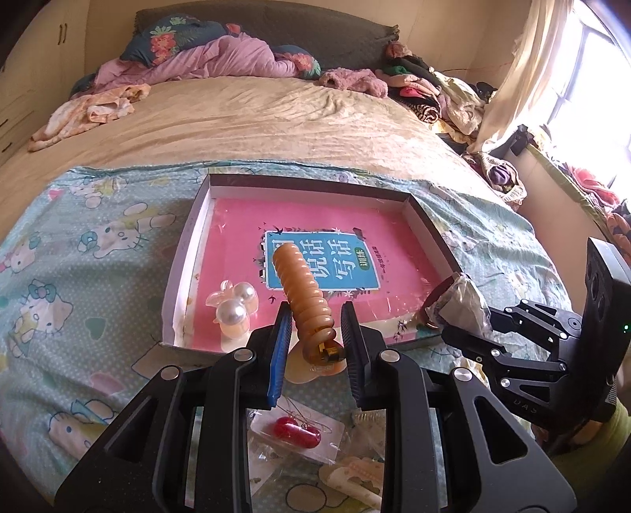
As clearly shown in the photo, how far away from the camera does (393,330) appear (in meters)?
0.222

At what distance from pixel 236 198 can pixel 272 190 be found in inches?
1.98

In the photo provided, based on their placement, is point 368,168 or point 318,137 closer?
point 368,168

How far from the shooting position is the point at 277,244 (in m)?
0.271

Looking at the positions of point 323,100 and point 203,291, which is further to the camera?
point 323,100

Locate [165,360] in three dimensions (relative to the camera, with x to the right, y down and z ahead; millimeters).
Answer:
(-122, 89, 157)

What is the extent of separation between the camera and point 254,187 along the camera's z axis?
305 millimetres

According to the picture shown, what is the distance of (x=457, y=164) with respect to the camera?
694 millimetres

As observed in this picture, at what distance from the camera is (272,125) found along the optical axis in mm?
524

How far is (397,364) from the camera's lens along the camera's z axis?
0.068 metres

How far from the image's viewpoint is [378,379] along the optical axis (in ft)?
0.222

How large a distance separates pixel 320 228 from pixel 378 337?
0.224 meters

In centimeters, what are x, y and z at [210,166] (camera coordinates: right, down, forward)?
(-16.8, -13.6, 34.6)

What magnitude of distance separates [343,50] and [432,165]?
1501 mm

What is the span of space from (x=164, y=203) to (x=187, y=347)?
7.82 inches

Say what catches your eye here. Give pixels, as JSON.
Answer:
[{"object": "amber coil bracelet", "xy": [300, 283]}, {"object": "patterned sheet", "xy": [78, 276]}]

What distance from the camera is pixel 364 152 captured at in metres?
0.523

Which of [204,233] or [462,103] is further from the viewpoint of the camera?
[462,103]
